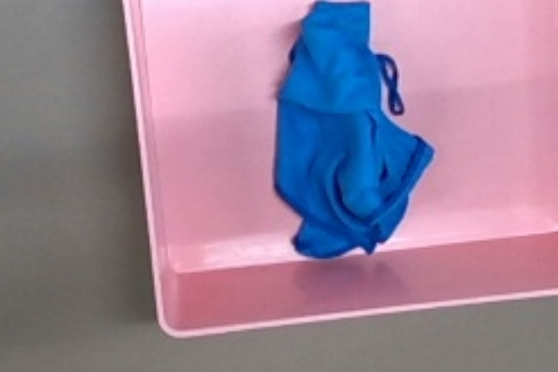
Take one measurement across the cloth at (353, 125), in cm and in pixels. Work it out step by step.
True span: about 17.4 cm
Edges: (353, 3), (353, 248)
Span in the image = 248 - 3 = 245 px
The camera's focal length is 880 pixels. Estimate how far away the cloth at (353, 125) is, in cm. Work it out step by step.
Depth = focal length * true span / span in the image = 880 * 17.4 / 245 = 62.5 cm
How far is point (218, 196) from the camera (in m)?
0.648
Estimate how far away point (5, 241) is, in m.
0.645
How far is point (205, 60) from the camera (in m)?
0.630
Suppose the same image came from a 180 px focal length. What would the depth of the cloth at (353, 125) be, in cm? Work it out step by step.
Depth = focal length * true span / span in the image = 180 * 17.4 / 245 = 12.8 cm
